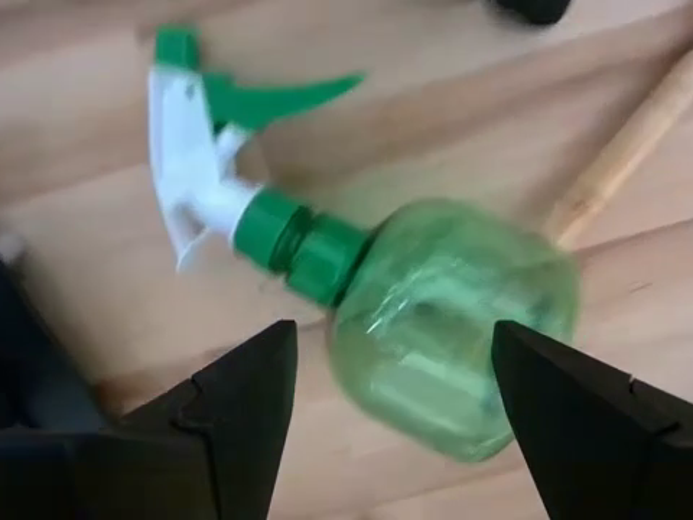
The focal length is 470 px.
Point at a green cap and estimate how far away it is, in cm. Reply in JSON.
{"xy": [299, 243], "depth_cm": 16.9}
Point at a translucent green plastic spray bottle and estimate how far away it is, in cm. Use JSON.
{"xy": [417, 280], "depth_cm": 15.1}
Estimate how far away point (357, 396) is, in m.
0.164
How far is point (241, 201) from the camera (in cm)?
17.3
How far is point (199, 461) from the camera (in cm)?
5.7
